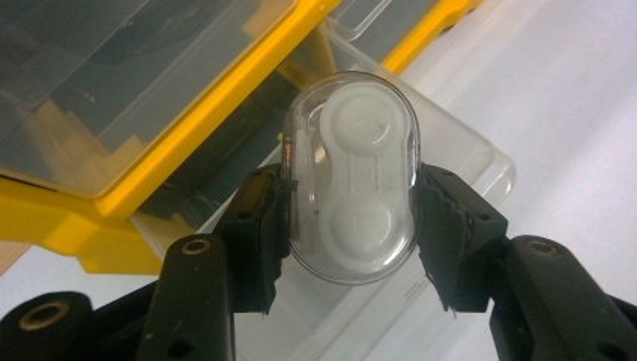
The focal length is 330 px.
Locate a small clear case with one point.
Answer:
(350, 176)

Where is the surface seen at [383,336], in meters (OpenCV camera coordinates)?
(0.040, 0.096, 0.201)

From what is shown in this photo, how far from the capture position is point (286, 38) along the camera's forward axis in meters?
0.132

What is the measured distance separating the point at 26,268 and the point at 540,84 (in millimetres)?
423

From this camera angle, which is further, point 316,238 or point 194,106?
point 194,106

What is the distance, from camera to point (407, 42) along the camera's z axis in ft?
0.740

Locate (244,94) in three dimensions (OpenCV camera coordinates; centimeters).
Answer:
(-3.1, -3.6, 13.5)

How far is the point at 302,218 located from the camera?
0.280 ft

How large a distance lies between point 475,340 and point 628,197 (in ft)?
0.412

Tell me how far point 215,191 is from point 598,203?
246 mm

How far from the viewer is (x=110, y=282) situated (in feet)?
0.820

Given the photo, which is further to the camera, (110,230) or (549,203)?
(549,203)

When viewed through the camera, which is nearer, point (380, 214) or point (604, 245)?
point (380, 214)

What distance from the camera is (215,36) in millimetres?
129

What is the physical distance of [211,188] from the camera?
234mm

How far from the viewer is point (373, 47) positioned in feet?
0.667

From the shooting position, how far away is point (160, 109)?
0.128 m

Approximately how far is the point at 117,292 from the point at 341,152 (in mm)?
246
